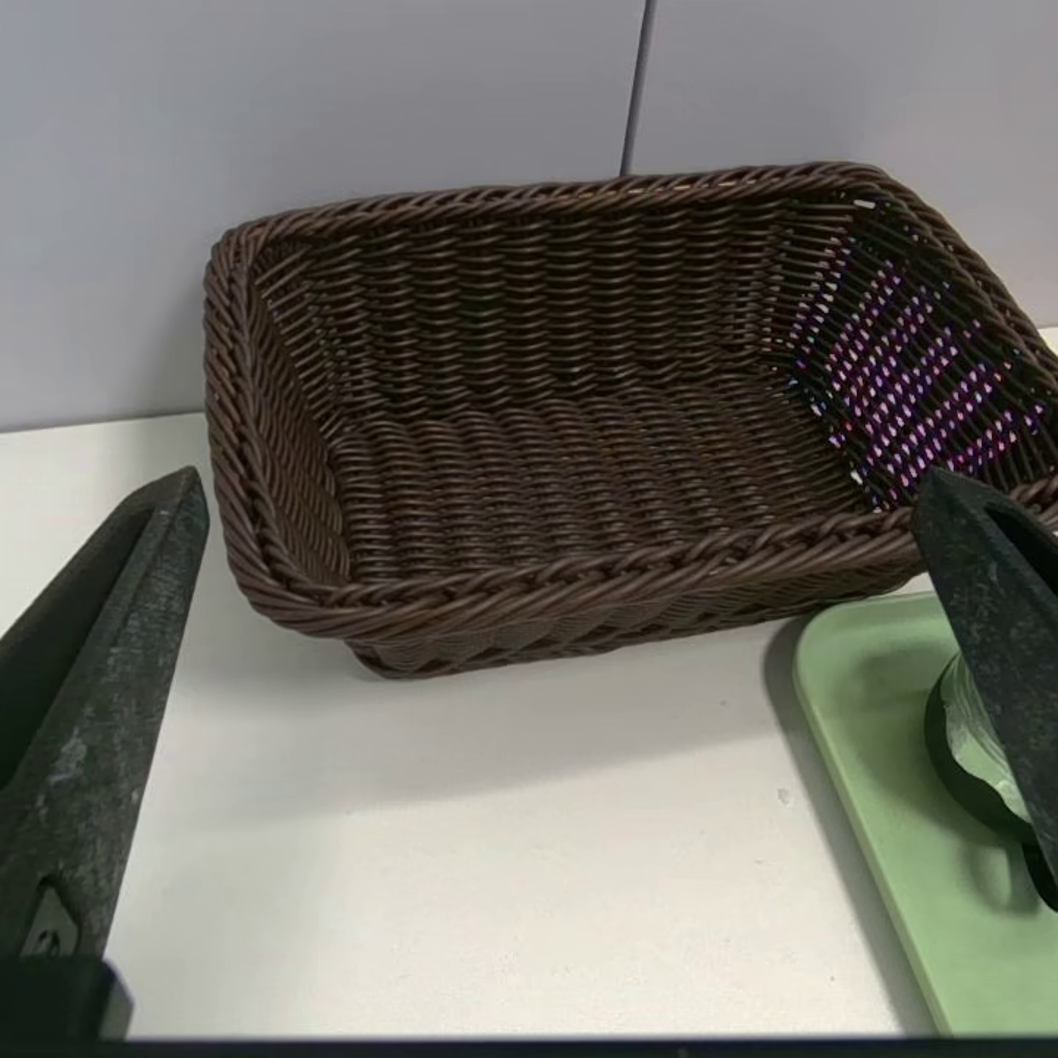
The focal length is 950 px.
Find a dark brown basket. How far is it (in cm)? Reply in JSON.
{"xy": [591, 398], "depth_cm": 45.2}
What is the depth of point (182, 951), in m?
0.304
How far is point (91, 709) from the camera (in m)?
0.083
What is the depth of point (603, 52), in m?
0.357
